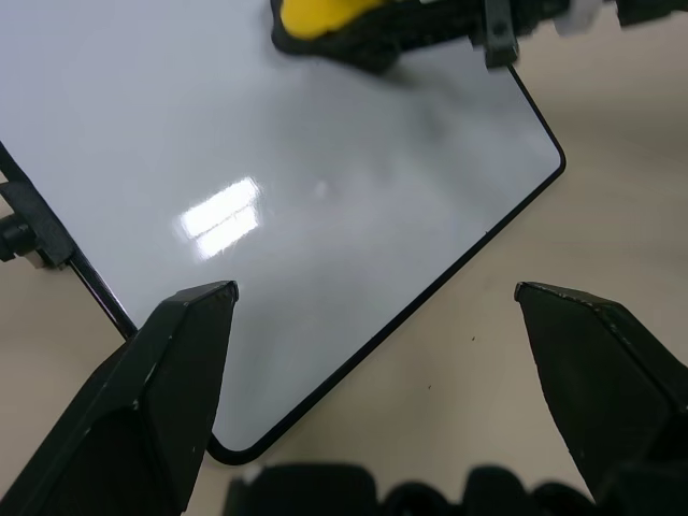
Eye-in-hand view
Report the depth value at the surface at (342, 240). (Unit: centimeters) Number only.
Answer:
19.2
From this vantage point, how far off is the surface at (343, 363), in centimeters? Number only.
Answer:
17.9
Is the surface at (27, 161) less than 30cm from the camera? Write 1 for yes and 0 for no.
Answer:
1
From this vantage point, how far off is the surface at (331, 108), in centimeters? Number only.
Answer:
20.6
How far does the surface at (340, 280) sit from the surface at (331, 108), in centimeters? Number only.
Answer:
8.5
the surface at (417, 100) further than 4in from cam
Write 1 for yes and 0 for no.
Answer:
1
